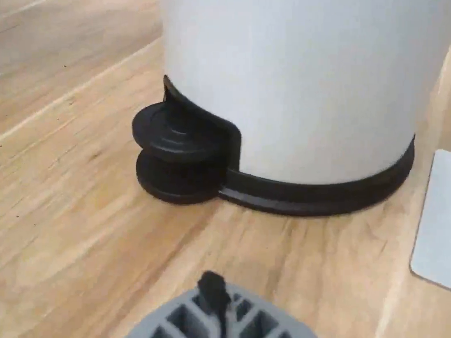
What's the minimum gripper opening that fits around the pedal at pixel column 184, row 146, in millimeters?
Something like 64 millimeters.
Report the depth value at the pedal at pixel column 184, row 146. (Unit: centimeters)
Somewhere near 20.8 centimeters.
